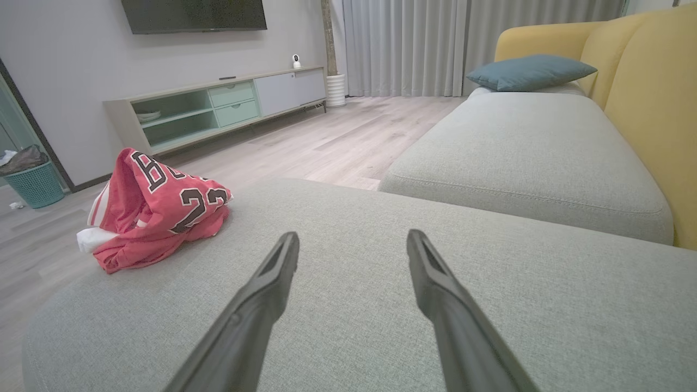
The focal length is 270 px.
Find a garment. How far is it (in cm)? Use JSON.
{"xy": [155, 210], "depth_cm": 32.1}
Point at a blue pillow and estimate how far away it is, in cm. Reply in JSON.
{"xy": [531, 70], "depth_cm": 132.6}
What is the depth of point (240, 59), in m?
2.502
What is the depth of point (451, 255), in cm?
30.7
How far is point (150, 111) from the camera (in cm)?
184.9
